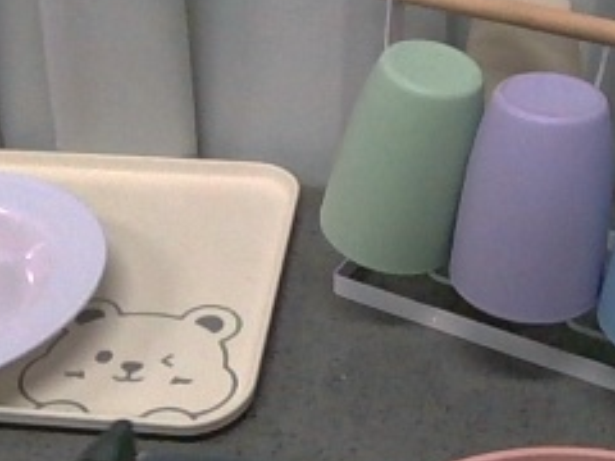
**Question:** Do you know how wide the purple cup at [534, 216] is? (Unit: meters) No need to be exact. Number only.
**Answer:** 0.07

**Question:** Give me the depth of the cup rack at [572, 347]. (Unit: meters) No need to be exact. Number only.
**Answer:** 0.54

